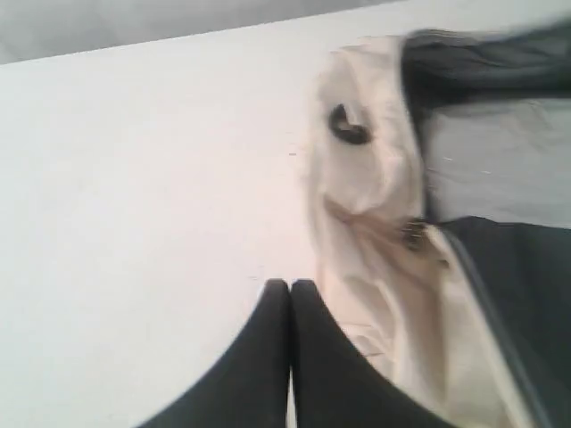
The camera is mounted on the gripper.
* **pixel of the bag:** (365, 205)
